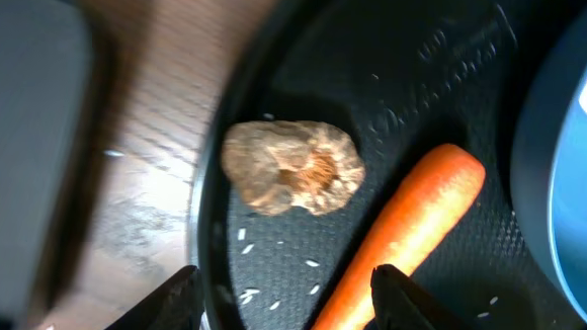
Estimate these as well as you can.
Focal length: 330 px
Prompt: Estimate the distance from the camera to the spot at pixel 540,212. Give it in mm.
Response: 132 mm

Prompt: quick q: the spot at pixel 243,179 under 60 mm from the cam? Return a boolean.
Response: false

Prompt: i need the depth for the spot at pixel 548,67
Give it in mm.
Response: 139 mm

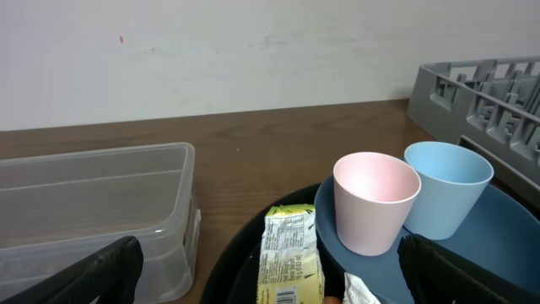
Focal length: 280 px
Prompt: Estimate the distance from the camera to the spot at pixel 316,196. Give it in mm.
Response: 283 mm

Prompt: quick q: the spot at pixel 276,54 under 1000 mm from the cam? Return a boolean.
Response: true

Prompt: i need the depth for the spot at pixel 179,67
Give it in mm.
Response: 547 mm

